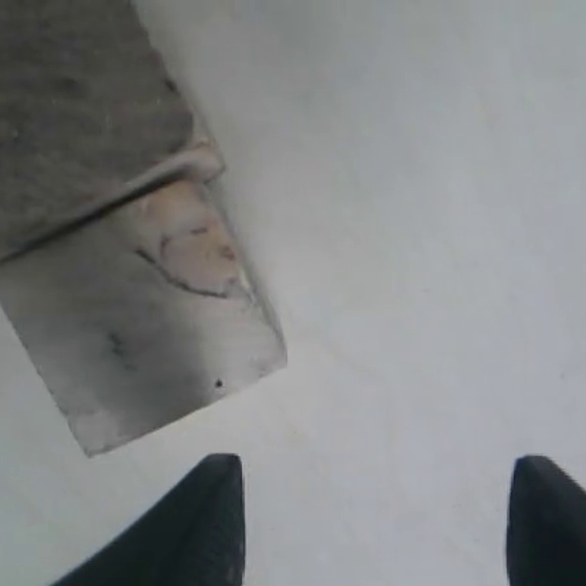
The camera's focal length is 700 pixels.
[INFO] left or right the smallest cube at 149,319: Left.
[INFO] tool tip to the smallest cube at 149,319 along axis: 0.014 metres.
